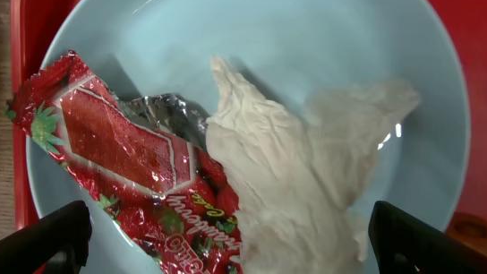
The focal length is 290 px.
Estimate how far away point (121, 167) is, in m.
0.115
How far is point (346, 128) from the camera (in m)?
0.128
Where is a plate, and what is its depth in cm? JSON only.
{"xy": [316, 19], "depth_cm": 12.7}
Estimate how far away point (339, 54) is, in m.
0.132
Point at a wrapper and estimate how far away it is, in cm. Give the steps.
Pixel: (151, 178)
Opposite edges: (102, 208), (200, 109)
Size in pixels = √((200 - 102)² + (208 - 109)²) = 139 px
Real size ≈ 5.6 cm
Depth = focal length · real size / size in pixels = 290 · 5.6 / 139 = 11.7 cm
